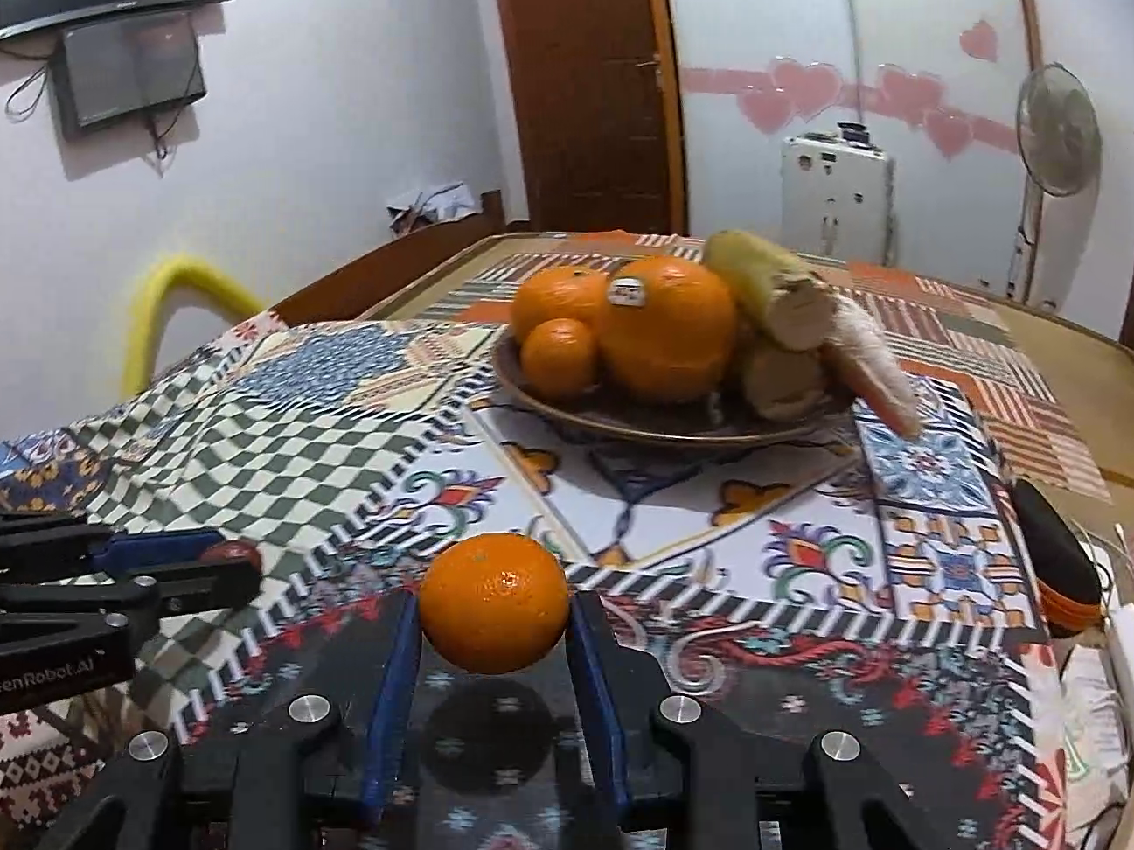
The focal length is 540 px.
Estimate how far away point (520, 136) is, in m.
2.46
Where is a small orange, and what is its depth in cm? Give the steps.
Pixel: (494, 603)
Endpoints: (462, 540), (527, 666)
Apparent size = √((527 - 462)² + (666 - 540)²) = 142 px
Physical size ≈ 3.1 cm
Distance from the camera = focal length · physical size / apparent size = 540 · 3.1 / 142 = 11.8 cm
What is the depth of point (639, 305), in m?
0.21
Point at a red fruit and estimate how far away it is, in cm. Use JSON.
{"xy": [240, 553], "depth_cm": 18.9}
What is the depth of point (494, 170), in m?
2.50
